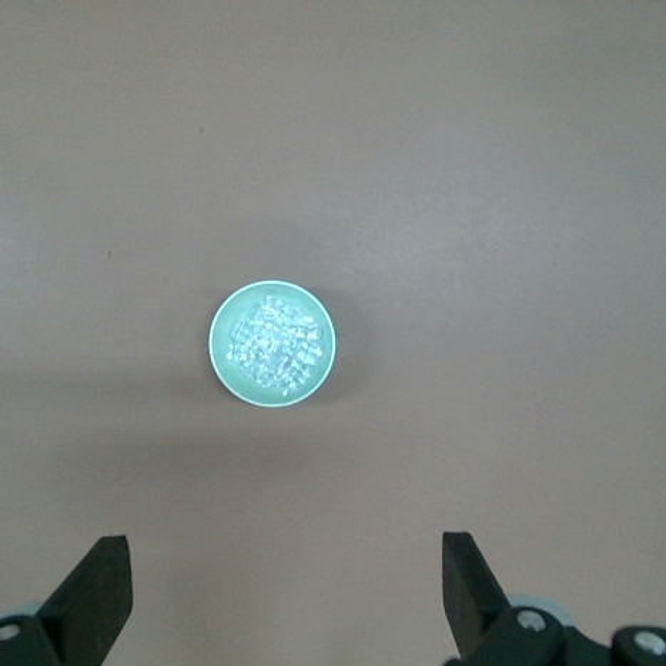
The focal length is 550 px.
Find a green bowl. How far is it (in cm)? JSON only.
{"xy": [248, 298], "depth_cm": 61.3}
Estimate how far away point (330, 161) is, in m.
0.619
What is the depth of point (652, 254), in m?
0.623
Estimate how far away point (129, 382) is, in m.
0.645
